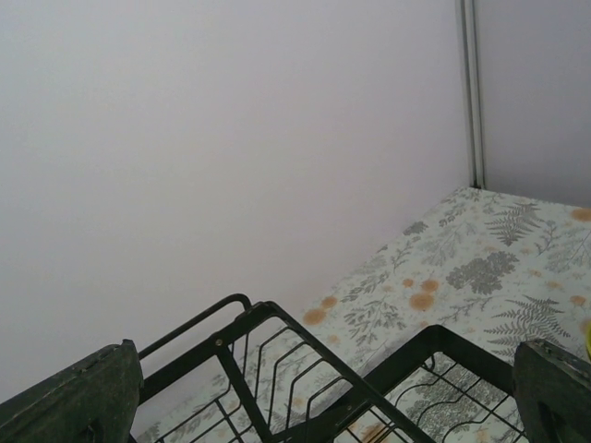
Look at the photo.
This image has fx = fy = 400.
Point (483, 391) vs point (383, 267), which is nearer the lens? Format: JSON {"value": "point (483, 391)"}
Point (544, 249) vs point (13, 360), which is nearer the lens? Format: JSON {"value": "point (13, 360)"}
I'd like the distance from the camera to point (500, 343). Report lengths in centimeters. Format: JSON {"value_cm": 52.8}
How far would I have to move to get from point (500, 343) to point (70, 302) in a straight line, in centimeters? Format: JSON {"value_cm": 54.8}
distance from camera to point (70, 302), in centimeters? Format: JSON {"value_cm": 47.4}
